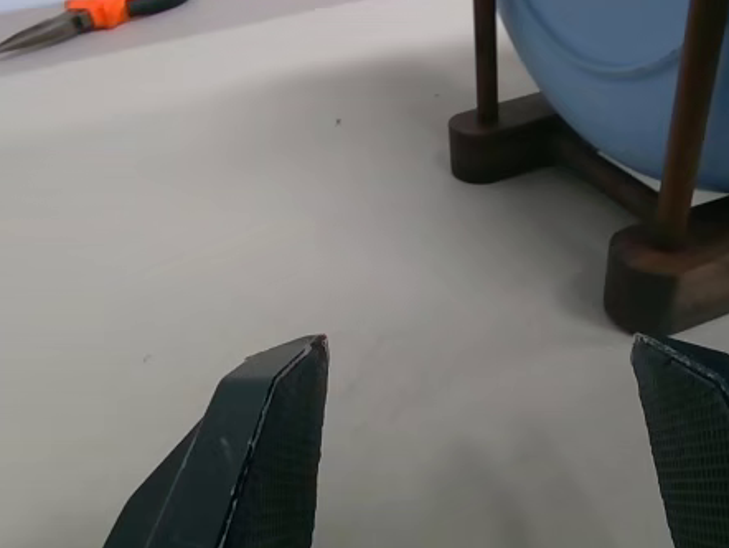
Estimate the distance between the camera and the spot at pixel (383, 324). In millimeters, please. Just the number.
172
Estimate the distance between the camera and the spot at pixel (515, 329). In millimeters, please. Just the number.
164
Estimate the distance between the camera and the spot at pixel (635, 297). In millimeters, please. Just the number.
158
Estimate the distance between the camera and the spot at pixel (713, 380). In millimeters, please. Just the number.
74
Estimate the distance between the camera and the spot at pixel (503, 444). In millimeters, please. Just the number.
133
Estimate the distance between the camera and the spot at pixel (408, 142). In millimeters, please. Just the number.
266
How far does the spot at pixel (482, 496) lie from the point of view of this shot, in millimeters? Just the number.
123
